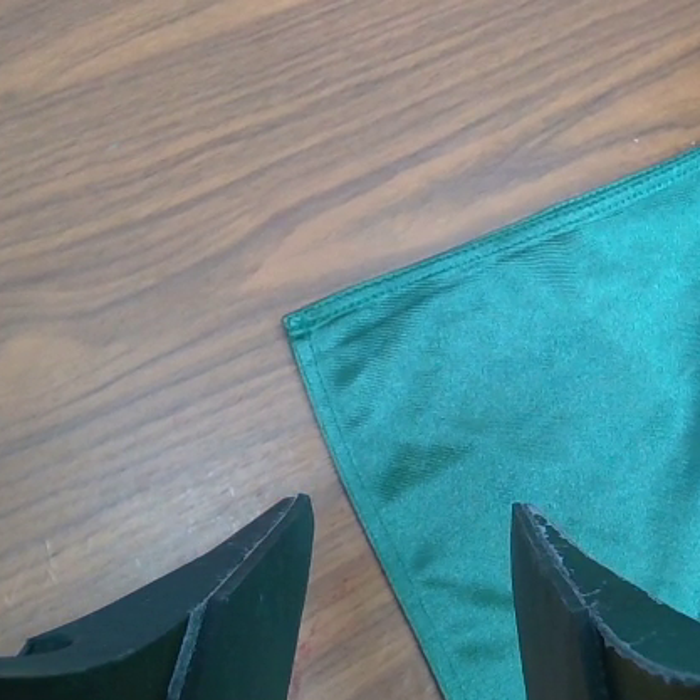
(1) The cloth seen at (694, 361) on the left side of the tool? (Y/N)
Solution: N
(2) Tell me whether the jaws would still fall short of the cloth once pushed 5 cm along their axis. (Y/N)
Solution: Y
